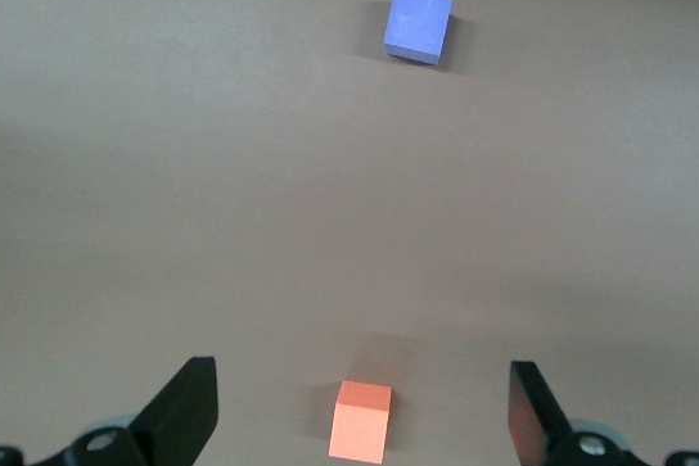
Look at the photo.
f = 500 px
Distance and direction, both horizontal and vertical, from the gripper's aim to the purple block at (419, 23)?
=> right: 1.3 in, up: 7.4 in
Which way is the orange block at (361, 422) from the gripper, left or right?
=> left
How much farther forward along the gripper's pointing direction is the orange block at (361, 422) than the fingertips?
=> about 14.3 in
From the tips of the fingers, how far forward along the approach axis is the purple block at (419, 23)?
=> about 14.6 in
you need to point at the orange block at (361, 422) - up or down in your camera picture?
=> down
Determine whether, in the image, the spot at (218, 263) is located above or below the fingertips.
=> above
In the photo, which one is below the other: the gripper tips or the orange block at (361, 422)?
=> the orange block at (361, 422)
